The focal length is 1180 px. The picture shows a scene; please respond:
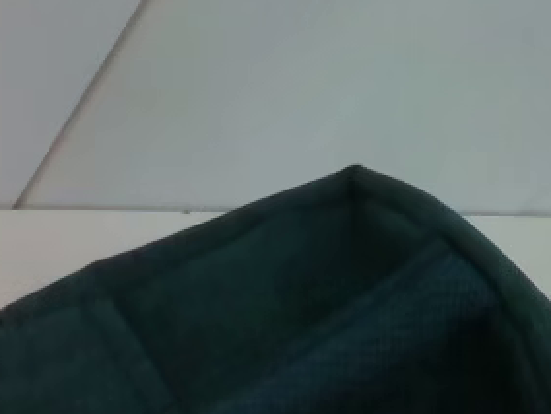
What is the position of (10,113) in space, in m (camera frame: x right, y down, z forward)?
(-0.095, -0.034, 0.435)

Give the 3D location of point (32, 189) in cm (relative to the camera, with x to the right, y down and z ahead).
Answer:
(-9.6, -0.7, 47.7)

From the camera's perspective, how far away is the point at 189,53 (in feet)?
1.509

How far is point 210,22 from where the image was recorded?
1.485 feet

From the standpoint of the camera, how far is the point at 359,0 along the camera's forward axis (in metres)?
0.491

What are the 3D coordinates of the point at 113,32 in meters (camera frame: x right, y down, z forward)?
(-0.058, -0.063, 0.429)

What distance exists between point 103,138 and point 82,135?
0.011 meters

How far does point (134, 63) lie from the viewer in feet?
1.469

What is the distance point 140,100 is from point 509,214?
34.9 centimetres

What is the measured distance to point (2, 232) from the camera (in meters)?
0.469

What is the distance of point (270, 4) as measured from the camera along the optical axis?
463 mm

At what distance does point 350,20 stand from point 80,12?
0.131m

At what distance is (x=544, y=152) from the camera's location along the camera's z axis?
27.74 inches

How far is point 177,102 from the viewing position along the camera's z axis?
0.479m

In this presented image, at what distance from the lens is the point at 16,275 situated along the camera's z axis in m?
0.457
